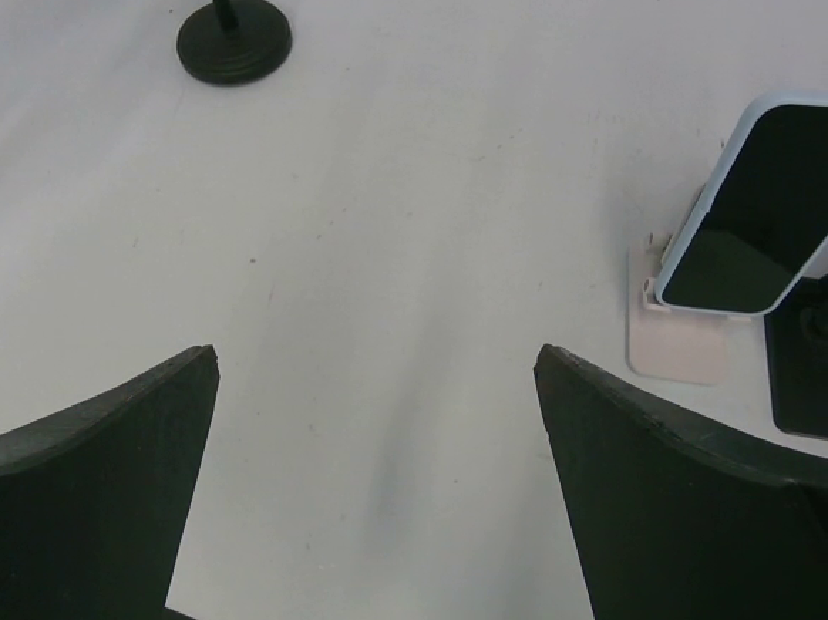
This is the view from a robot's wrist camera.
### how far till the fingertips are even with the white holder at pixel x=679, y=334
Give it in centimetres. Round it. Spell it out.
fifteen centimetres

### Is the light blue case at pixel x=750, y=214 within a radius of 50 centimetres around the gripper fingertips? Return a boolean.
true

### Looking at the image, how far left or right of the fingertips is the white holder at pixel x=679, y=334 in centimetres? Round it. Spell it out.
right by twenty-two centimetres

